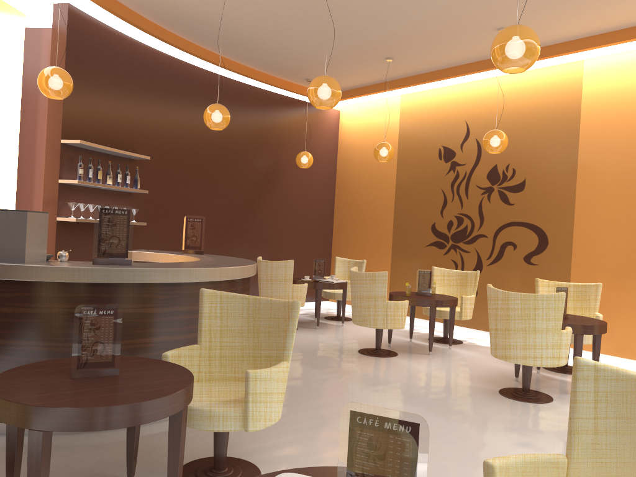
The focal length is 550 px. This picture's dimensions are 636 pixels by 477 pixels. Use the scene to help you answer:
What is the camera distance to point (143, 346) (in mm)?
3760

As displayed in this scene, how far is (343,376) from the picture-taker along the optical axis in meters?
5.45

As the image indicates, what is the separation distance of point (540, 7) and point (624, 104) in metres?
1.81

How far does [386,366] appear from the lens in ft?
19.6

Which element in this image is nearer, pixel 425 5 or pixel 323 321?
pixel 425 5

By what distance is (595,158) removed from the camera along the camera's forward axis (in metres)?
7.05

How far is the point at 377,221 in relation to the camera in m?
9.83

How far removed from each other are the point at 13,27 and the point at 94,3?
990mm

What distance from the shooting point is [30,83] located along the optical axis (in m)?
7.00

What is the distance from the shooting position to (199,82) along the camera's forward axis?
8.32 metres

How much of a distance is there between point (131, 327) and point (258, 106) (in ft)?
20.6

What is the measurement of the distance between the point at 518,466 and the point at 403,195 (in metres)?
7.72

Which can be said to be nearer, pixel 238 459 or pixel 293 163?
pixel 238 459

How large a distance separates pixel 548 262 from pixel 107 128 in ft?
19.7

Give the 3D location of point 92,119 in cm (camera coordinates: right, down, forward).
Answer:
(-270, -142, 660)

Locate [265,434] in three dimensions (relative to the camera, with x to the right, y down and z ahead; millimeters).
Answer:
(-361, 1347, 3786)

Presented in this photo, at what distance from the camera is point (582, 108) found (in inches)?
284

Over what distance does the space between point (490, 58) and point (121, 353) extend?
643 centimetres

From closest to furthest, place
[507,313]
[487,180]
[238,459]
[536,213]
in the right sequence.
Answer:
[238,459]
[507,313]
[536,213]
[487,180]

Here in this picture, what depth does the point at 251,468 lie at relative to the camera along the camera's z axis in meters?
3.21

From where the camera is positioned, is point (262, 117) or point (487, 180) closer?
point (487, 180)

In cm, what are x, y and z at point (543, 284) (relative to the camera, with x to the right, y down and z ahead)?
(272, 55, 664)

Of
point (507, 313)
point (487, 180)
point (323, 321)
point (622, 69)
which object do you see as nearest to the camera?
point (507, 313)
